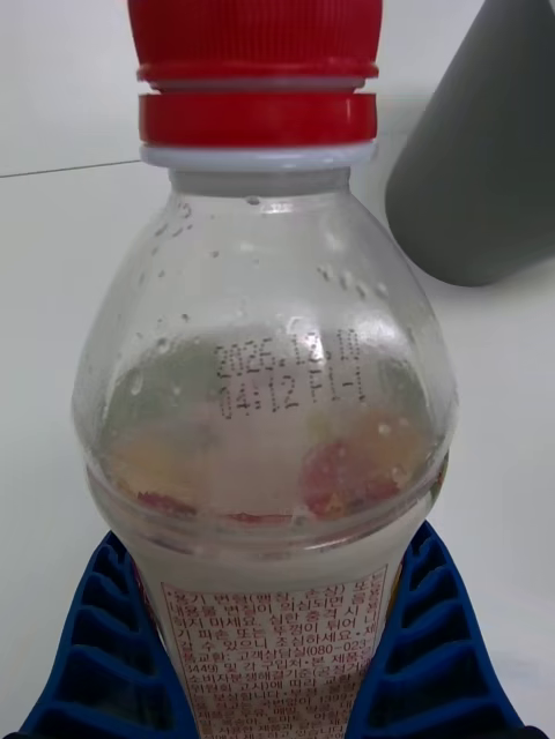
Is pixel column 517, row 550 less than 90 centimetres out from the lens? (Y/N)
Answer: Y.
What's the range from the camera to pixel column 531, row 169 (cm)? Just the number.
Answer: 27.2
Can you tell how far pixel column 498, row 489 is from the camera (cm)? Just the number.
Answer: 40.6
